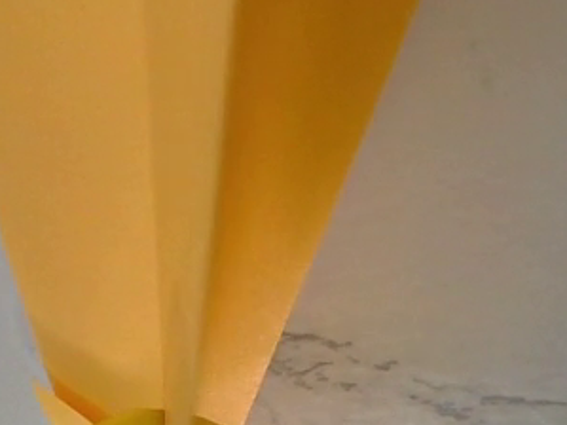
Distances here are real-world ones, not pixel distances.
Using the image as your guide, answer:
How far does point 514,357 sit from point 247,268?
32 millimetres

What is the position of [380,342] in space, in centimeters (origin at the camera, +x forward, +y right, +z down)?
(9.9, 1.2, 1.6)

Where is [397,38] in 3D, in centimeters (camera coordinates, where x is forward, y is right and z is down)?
(7.4, 1.1, -1.7)

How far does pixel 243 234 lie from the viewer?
92 mm

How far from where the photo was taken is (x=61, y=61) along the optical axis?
0.315ft

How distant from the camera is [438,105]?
0.077m

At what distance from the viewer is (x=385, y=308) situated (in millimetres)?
95

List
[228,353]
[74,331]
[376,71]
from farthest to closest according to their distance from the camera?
[74,331] → [228,353] → [376,71]

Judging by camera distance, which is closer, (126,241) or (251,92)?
(251,92)

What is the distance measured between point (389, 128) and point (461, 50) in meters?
0.012

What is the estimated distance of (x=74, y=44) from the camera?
9.3cm

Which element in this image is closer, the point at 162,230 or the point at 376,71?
the point at 376,71

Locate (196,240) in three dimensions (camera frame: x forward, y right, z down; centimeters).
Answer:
(9.6, -1.1, 0.3)

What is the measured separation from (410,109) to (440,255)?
0.018 metres

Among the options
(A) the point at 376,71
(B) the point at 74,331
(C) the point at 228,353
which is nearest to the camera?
(A) the point at 376,71

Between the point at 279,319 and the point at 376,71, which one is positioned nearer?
the point at 376,71

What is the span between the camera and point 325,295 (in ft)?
0.324

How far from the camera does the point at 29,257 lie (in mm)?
126

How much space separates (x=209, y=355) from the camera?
0.335 ft

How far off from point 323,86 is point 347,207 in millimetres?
17

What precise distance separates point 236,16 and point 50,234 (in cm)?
5.9

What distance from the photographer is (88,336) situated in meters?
0.130
